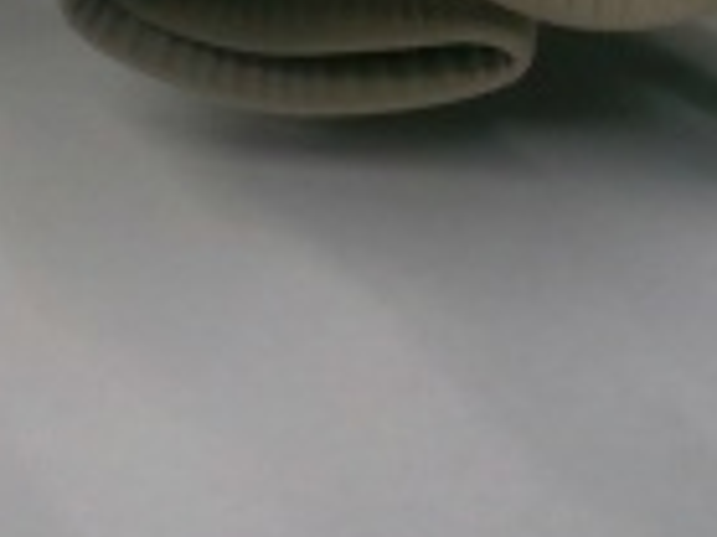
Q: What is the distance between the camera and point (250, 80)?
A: I'd estimate 19.9cm.
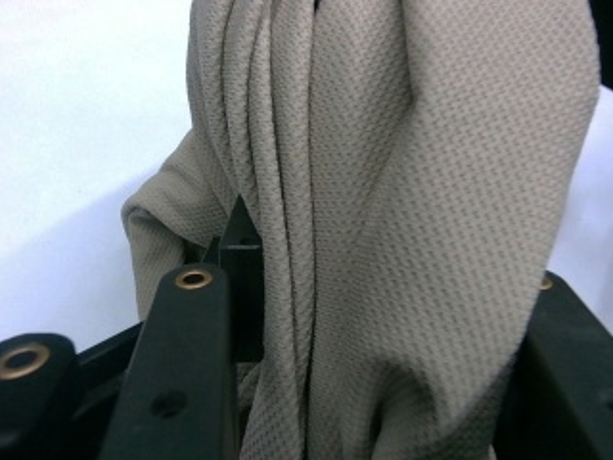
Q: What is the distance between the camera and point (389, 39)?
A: I'd estimate 6.8cm.
